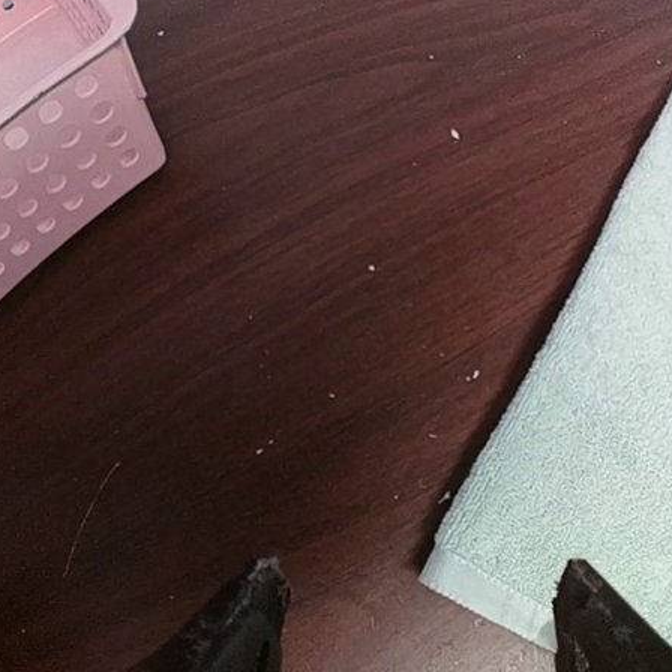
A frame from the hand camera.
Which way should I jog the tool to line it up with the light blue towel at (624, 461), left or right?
The light blue towel at (624, 461)? right.

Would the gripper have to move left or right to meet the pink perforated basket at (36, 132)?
Left, as far as I can tell.

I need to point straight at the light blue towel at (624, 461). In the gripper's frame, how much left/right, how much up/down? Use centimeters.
The in-plane displacement from the gripper axis to the light blue towel at (624, 461) amounts to 8.2 cm right and 3.7 cm down.

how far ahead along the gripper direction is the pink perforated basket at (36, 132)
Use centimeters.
8.0 cm forward.

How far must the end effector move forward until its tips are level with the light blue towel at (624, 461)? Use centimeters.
It's 8.2 cm.

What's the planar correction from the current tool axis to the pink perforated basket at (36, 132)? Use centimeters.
It's 12.8 cm left and 9.3 cm up in the gripper's frame.

